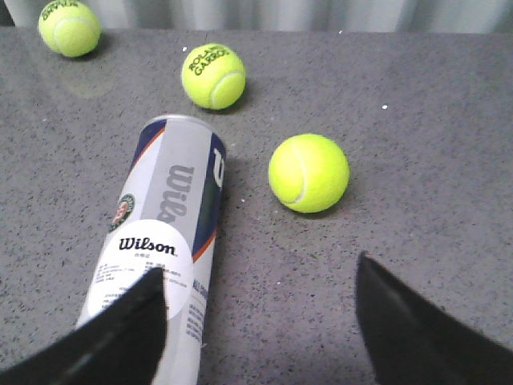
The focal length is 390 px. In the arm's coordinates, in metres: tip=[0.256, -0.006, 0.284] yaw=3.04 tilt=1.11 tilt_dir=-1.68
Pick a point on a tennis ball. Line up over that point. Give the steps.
Tennis ball: at (309, 168)
Going straight down, the gripper lands: below the image
Offset right in the image ≈ 0.041 m
Offset up in the image ≈ 0.163 m
Image right, in the arm's axes = (cos(yaw), sin(yaw)) = (cos(3.04), sin(3.04)) = (-0.995, 0.101)
Image up, in the arm's axes = (-sin(yaw), cos(yaw)) = (-0.101, -0.995)
Move = offset right × image right + offset up × image up = 0.041 × (-0.995, 0.101) + 0.163 × (-0.101, -0.995) = (-0.057, -0.158) m
Target = tip + move = (0.256, -0.006) + (-0.057, -0.158) = (0.199, -0.164) m
Distance to move = √((-0.057)² + (-0.158)²) = 0.168 m
Lined up already (within 0.02 m)? 0.168 ≥ 0.02, so no
